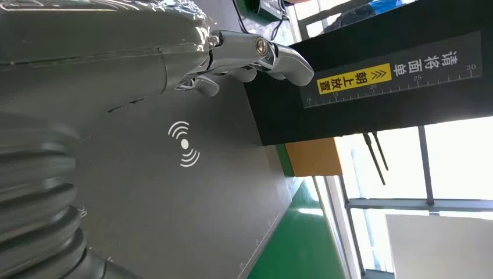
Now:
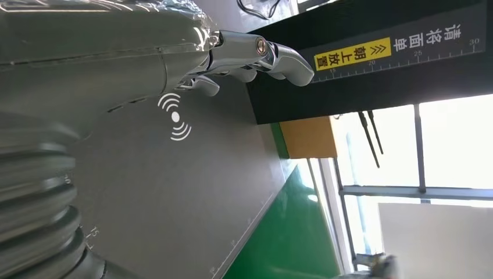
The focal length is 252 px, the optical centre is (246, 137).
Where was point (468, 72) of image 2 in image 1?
[468, 96]
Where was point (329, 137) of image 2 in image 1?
[334, 156]
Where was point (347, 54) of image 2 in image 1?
[349, 79]
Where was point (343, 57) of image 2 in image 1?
[345, 81]
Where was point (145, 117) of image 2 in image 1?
[156, 146]
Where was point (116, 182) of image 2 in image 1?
[129, 211]
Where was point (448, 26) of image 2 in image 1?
[445, 53]
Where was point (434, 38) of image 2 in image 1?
[432, 63]
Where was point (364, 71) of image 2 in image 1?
[366, 95]
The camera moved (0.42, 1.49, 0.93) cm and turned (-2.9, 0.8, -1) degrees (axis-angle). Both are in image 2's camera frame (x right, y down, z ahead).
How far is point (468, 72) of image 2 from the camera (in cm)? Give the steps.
In image 1: (468, 96)
Lens distortion: small
With the camera's turn undone = (468, 96) rotated by (2.9, -0.8, 1) degrees = (465, 87)
Disparity in y = 87 - 72 = 15 px
Pixels from centre = 87 - 137 = -50 px
Depth = (focal length * move down - pixels from centre * move ahead) / disparity = (252 * 1.49 - (-50) * 0.93) / 15 = (375.48 - (-46.5)) / 15 = 421.98 / 15 = 28.1 cm
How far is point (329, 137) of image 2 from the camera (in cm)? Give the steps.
In image 1: (334, 156)
Lens distortion: small
With the camera's turn undone = (334, 156) rotated by (2.9, -0.8, 1) degrees = (330, 145)
Disparity in y = 145 - 137 = 8 px, too small to triangulate
Depth by eye ≈ 58.4 cm
